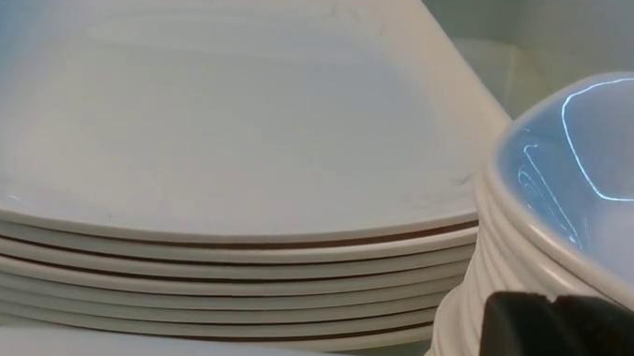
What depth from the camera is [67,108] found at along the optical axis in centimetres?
33.9

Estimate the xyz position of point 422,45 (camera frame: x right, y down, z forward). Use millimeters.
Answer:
(50, -63, 406)

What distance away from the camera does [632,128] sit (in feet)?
0.839

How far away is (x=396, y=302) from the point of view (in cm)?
30.2

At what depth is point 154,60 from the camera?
38.1 cm

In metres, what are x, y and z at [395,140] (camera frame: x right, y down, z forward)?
(0.031, -0.015, 0.346)

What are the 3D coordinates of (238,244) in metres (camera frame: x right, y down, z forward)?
(-0.026, 0.022, 0.283)

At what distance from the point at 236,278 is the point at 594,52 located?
10.01 inches

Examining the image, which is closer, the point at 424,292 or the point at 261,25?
the point at 424,292

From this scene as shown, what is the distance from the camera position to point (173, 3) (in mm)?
426

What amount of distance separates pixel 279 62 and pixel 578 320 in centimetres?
29.7

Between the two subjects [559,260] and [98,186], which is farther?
[98,186]

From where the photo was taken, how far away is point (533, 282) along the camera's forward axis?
0.615 feet

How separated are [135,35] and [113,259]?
0.511ft

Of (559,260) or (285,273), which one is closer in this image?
(559,260)

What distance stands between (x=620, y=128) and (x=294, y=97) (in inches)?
5.91

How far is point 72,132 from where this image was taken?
32.3 centimetres

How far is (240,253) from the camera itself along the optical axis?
0.283 metres

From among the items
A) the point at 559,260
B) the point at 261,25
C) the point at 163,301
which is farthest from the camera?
the point at 261,25

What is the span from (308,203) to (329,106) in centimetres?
7.4

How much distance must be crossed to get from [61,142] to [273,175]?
0.082 meters

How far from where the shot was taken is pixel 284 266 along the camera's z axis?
28.9cm

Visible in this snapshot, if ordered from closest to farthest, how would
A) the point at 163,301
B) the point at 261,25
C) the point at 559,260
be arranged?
the point at 559,260
the point at 163,301
the point at 261,25
